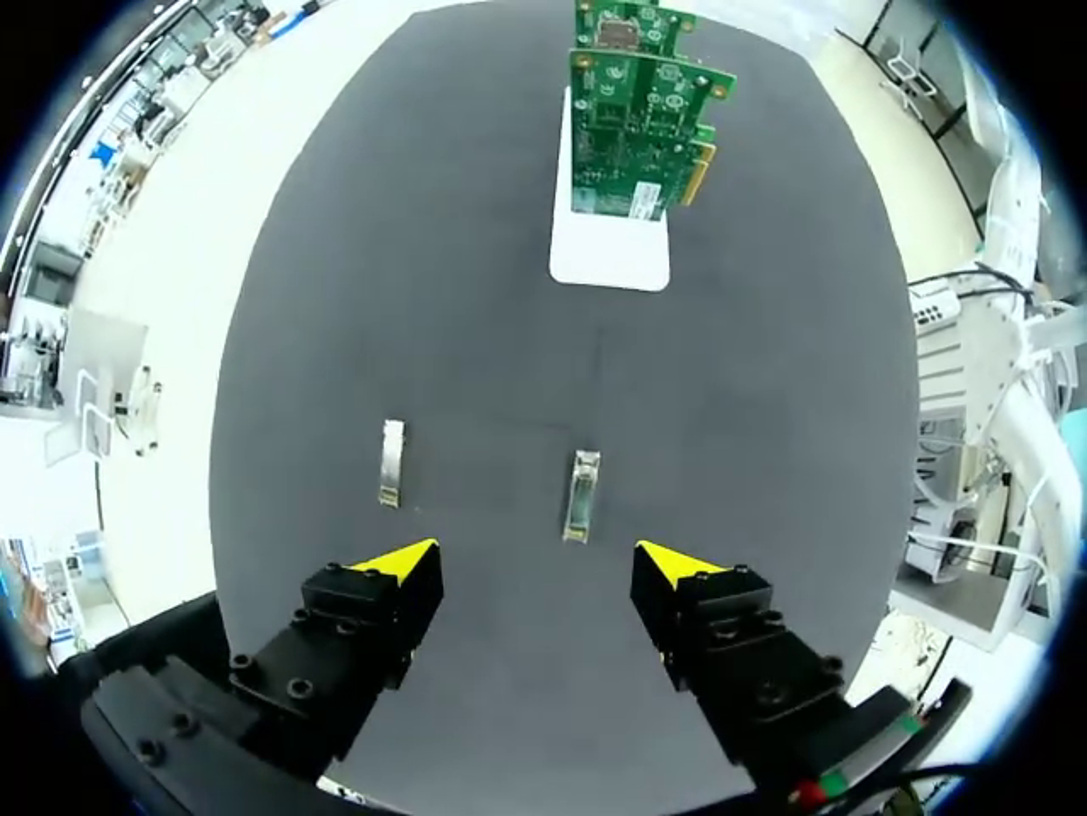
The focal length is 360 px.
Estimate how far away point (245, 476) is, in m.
0.231
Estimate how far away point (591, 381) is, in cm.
22.1
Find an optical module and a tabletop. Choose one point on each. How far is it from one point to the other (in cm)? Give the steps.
Optical module: at (583, 497), depth ≈ 21.5 cm
Tabletop: at (425, 255), depth ≈ 23.5 cm
Offset across the image ≈ 20.1 cm
Depth offset = 23.5 − 21.5 = 2.0 cm
Total distance = √(offset across the image² + depth offset²) = √(20.1² + 2.0²) = 20.2 cm
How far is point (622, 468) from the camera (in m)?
0.216
